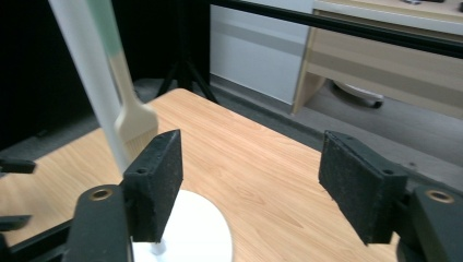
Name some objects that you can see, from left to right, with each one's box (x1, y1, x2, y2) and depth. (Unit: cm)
- wooden desk: [0, 90, 395, 262], 45.0 cm
- white stand: [132, 190, 233, 262], 36.5 cm
- black metal tripod: [157, 0, 218, 104], 157.8 cm
- wooden desk: [293, 1, 463, 119], 108.9 cm

